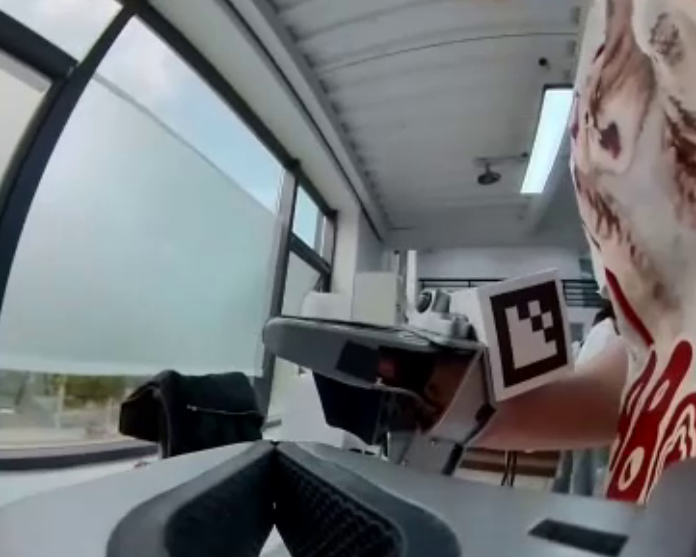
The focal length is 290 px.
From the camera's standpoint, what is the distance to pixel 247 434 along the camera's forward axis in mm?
964

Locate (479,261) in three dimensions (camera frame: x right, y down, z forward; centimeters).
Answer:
(209.2, -28.7, 465.8)

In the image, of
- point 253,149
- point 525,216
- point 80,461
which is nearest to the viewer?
point 80,461

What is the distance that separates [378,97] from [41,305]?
2705 millimetres

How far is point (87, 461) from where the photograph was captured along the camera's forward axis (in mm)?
736

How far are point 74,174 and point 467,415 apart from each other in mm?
1427

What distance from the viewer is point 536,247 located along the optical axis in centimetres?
446.5

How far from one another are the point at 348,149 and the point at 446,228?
2.431 metres

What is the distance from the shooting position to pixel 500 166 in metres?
3.158

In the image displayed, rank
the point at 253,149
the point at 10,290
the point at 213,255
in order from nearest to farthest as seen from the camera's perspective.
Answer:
the point at 10,290, the point at 213,255, the point at 253,149

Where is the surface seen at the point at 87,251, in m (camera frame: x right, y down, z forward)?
(-1.055, -0.135, 0.895)

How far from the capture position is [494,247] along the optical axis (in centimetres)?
466.1

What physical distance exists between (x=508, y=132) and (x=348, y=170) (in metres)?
1.624

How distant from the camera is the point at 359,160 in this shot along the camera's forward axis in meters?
3.182

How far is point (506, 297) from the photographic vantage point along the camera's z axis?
0.146m

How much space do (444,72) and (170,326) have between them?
2.623 metres

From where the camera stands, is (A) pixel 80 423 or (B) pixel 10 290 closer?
(B) pixel 10 290

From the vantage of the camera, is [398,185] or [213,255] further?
[398,185]

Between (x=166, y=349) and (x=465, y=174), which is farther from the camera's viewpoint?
(x=465, y=174)

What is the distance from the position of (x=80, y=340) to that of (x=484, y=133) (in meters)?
3.464

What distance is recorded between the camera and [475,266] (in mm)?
4649

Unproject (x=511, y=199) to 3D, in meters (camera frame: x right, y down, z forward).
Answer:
(2.204, -1.052, 3.786)

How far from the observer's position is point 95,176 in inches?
36.13
